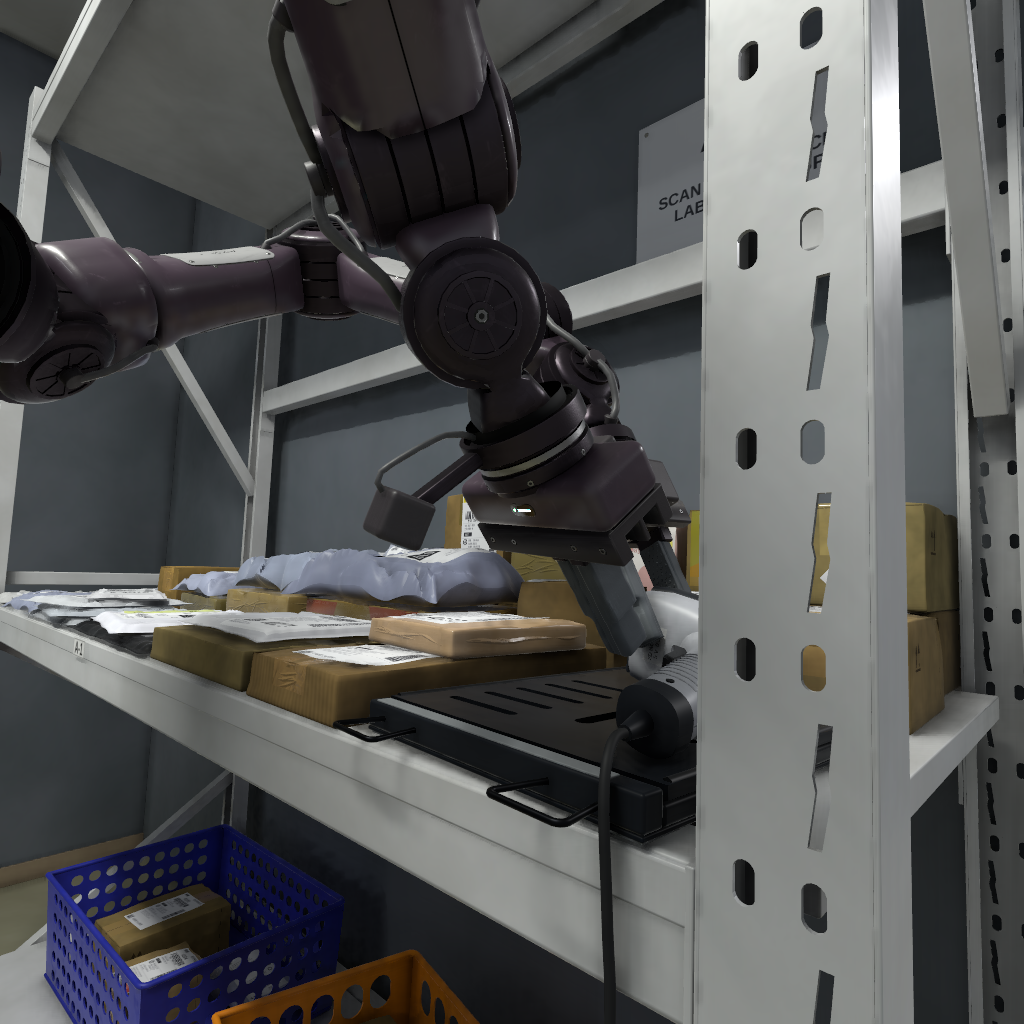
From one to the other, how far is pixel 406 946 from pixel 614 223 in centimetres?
142.6

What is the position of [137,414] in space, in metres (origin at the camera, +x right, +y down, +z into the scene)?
(-1.352, -0.352, 2.314)

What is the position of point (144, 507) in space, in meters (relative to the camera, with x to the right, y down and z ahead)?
(-1.330, -0.016, 2.321)

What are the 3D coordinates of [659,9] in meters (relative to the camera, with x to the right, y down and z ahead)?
(0.245, -0.834, 1.064)

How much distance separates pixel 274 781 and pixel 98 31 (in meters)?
1.331

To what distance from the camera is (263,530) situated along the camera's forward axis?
175.3 centimetres

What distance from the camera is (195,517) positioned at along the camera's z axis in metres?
2.215

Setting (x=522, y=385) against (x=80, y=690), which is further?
(x=80, y=690)

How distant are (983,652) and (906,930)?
0.613 meters

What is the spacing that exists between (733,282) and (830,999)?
2.944 ft

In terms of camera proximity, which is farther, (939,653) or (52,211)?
(52,211)

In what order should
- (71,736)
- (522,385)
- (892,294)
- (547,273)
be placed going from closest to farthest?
(892,294) < (522,385) < (547,273) < (71,736)

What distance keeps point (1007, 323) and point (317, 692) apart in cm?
80.0

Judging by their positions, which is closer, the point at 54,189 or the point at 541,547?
the point at 541,547

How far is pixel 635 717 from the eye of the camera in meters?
0.288

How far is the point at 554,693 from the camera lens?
0.440m

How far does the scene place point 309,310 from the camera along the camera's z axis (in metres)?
0.690

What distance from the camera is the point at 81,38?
1.125 metres

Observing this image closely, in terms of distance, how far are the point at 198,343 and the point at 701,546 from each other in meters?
2.507

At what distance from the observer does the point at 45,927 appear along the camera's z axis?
1.409 metres

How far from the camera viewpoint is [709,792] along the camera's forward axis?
231 mm

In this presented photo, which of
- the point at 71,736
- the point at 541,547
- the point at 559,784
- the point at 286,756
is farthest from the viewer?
the point at 71,736

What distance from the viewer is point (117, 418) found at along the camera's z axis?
7.437 feet
